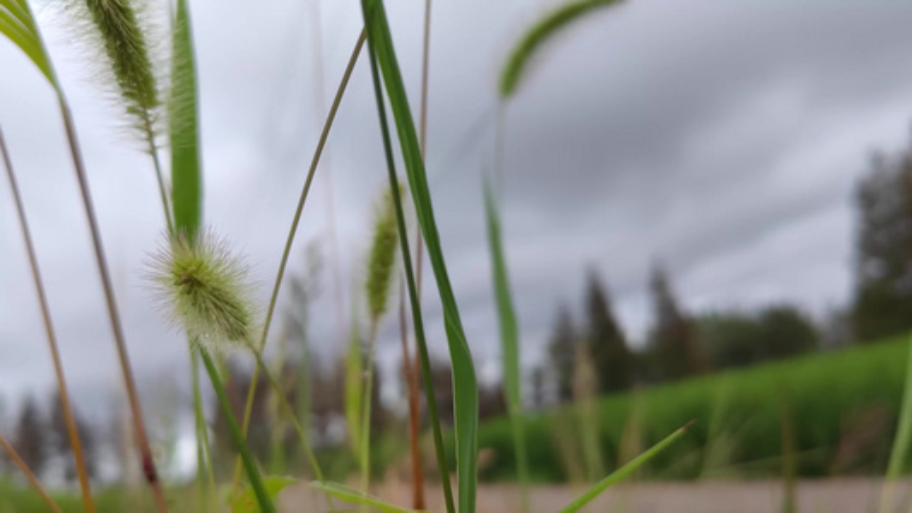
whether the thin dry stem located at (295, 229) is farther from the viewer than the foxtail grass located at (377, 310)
no
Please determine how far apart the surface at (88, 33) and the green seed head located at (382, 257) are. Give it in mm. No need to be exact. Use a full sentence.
In the real scene, the surface at (88, 33) and the green seed head located at (382, 257) are separated by 154 millimeters, point to point.
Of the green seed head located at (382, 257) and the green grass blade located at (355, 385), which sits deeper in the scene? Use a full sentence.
Of the green seed head located at (382, 257) and the green grass blade located at (355, 385), the one with the larger depth is the green grass blade.
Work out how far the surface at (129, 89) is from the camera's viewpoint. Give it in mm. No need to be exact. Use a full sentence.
From where the picture was taken, the surface at (129, 89) is about 367 millimeters away.
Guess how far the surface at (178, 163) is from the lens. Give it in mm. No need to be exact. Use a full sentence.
The surface at (178, 163) has a depth from the camera of 415 millimeters.
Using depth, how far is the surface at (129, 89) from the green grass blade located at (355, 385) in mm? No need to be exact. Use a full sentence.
Going straight from the surface at (129, 89) to the green grass blade located at (355, 385) covers 238 millimeters.
